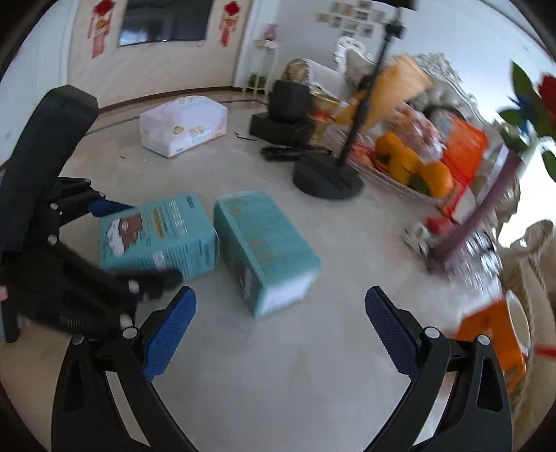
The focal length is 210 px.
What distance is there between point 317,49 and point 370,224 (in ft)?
9.97

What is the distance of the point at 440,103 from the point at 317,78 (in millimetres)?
972

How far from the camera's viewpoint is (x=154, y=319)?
0.241ft

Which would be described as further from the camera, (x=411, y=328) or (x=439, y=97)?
(x=439, y=97)

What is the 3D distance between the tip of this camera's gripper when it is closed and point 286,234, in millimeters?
38

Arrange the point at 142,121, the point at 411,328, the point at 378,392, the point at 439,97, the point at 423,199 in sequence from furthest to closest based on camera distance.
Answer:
the point at 439,97, the point at 423,199, the point at 142,121, the point at 378,392, the point at 411,328

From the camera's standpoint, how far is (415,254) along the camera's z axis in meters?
0.25

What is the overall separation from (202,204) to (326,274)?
151 mm

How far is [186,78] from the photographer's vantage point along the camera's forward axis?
7.328 feet

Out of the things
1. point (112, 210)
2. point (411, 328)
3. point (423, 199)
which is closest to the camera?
point (411, 328)

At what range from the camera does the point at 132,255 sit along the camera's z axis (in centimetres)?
10.8

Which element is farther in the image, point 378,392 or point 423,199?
point 423,199

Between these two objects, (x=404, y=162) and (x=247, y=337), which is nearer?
(x=247, y=337)

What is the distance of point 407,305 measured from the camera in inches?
7.39

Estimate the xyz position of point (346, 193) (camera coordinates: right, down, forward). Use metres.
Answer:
(0.093, -0.049, 0.292)

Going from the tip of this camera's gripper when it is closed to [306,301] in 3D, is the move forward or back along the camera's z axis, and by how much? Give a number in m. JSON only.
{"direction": "forward", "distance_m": 0.042}

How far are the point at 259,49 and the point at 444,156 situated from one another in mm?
3383

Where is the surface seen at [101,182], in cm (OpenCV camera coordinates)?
(-24.5, -6.2, 20.7)

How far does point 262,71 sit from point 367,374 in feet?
12.00

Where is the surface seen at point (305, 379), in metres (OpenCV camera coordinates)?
(0.017, 0.107, 0.123)

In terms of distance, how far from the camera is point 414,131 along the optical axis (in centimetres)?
45.6

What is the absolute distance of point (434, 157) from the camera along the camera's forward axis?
480 mm

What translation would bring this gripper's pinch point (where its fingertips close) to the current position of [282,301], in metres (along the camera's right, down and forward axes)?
(0.000, 0.019, 0.023)

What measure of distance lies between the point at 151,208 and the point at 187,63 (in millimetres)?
3192

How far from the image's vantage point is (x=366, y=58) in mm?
1328

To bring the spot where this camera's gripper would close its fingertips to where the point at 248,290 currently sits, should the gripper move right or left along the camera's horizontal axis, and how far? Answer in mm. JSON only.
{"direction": "left", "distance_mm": 24}

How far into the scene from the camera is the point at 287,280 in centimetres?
12.8
